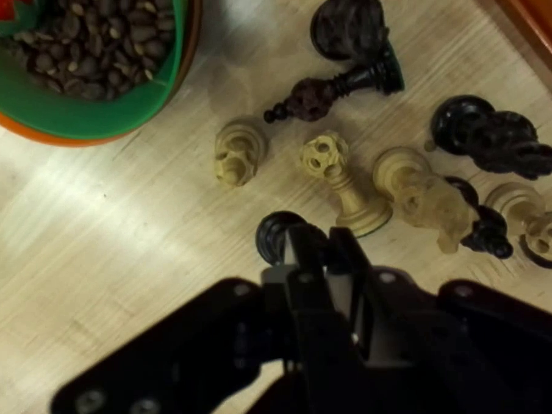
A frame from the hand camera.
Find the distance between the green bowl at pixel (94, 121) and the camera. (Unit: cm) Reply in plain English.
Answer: The camera is 19.7 cm from the green bowl at pixel (94, 121).
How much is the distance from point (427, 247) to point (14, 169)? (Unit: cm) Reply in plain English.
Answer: Just about 24.3 cm.
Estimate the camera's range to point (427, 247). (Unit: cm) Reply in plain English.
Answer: Maybe 26.4 cm.
